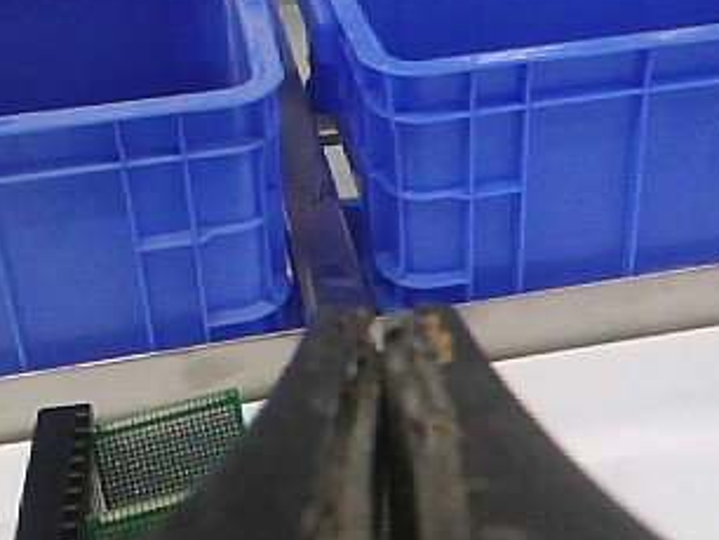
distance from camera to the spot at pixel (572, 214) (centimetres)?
Approximately 62.0cm.

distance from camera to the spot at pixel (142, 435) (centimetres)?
Approximately 46.8cm.

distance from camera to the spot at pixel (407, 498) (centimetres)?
Approximately 10.1cm.

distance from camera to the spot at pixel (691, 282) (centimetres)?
Approximately 64.6cm.

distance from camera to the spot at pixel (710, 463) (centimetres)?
Approximately 55.1cm.

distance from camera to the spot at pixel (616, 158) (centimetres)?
Approximately 60.2cm.

